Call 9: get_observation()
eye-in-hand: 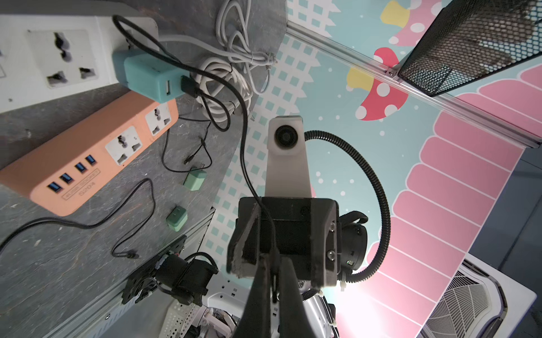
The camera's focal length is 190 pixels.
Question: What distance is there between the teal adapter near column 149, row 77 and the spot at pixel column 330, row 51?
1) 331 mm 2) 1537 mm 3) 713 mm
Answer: 3) 713 mm

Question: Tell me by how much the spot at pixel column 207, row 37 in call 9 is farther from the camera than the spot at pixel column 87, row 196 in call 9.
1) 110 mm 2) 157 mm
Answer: 1) 110 mm

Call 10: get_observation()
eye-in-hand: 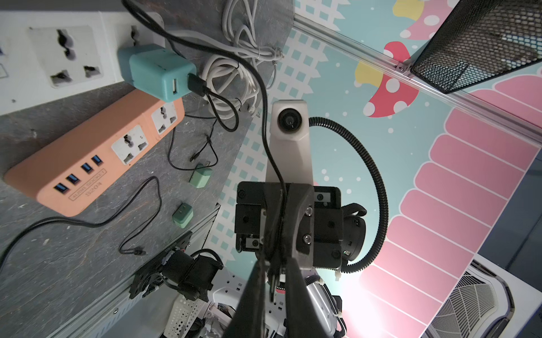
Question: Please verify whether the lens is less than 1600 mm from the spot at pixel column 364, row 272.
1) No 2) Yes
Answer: 2) Yes

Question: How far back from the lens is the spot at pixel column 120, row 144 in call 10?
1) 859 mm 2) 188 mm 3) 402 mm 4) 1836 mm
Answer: 2) 188 mm

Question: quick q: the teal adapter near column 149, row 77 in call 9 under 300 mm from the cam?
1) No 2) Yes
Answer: 2) Yes

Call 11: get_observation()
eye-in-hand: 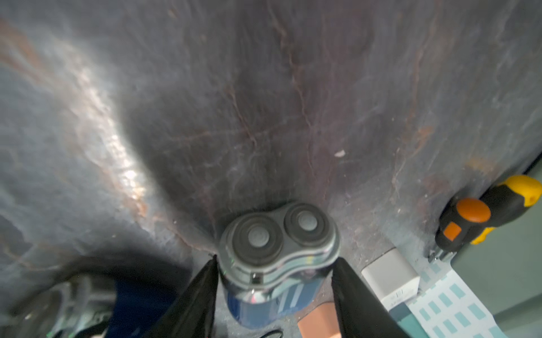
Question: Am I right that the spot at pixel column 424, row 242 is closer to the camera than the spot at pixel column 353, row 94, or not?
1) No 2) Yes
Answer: 1) No

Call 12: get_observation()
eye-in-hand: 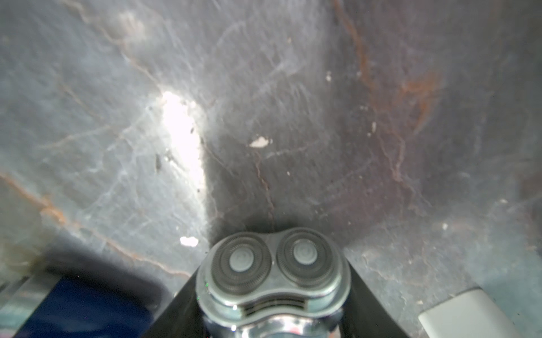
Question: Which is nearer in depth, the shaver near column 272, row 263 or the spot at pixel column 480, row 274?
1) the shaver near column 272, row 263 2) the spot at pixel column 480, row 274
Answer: 1) the shaver near column 272, row 263

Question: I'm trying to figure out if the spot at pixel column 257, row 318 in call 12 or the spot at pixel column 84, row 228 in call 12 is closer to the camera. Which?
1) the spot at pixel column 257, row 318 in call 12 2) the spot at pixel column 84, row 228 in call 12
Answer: 1) the spot at pixel column 257, row 318 in call 12

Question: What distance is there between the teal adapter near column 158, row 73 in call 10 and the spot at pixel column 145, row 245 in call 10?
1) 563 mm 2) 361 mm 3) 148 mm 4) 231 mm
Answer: 2) 361 mm

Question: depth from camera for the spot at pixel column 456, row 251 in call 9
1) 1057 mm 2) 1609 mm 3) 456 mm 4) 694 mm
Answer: 4) 694 mm

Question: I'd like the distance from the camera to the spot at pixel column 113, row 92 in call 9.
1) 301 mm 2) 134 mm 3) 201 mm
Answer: 3) 201 mm

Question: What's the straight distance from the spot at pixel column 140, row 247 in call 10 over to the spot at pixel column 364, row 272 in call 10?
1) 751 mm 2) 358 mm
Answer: 1) 751 mm

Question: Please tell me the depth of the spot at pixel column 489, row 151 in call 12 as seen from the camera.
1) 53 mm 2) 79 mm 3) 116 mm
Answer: 2) 79 mm

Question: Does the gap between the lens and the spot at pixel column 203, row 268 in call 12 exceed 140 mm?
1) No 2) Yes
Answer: 1) No

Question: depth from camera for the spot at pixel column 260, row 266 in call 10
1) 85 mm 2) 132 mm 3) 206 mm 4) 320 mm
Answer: 1) 85 mm

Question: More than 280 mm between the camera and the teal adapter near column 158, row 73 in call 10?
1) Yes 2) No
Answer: 2) No

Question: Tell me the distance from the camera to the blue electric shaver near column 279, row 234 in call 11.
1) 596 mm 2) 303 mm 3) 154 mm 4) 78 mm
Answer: 4) 78 mm

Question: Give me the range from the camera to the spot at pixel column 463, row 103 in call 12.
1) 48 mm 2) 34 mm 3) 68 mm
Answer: 3) 68 mm

